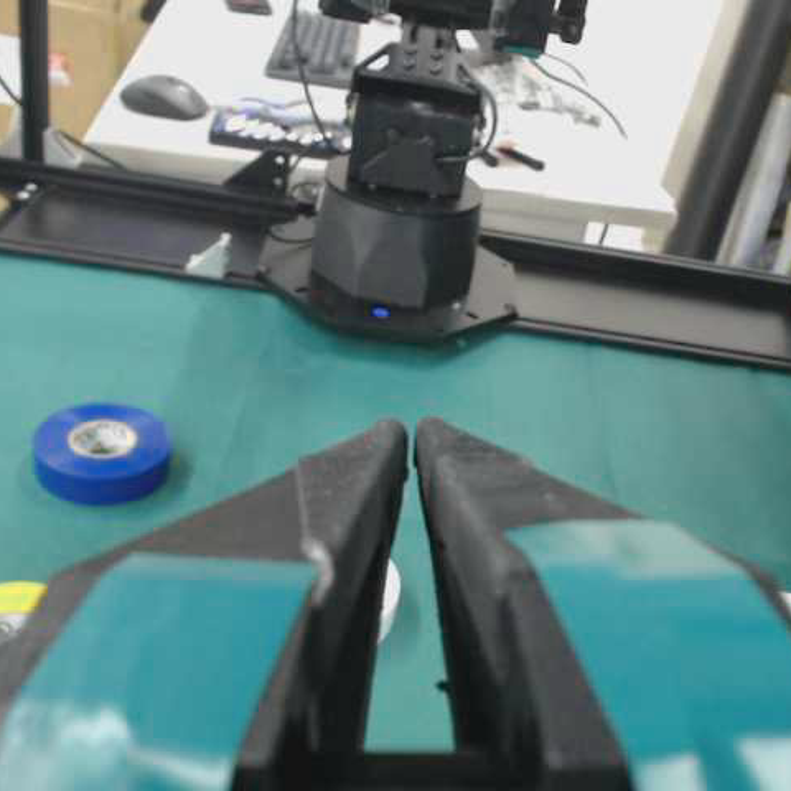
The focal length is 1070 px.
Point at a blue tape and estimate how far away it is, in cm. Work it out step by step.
Pixel: (101, 454)
Opposite edges: (35, 454), (170, 454)
Size in pixels = 170 − 35 = 135 px
Physical size ≈ 7.1 cm
Depth = focal length × physical size / size in pixels = 1070 × 7.1 / 135 = 56.3 cm
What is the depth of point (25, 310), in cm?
74.5
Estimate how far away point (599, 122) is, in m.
1.67
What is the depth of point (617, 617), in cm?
8.2
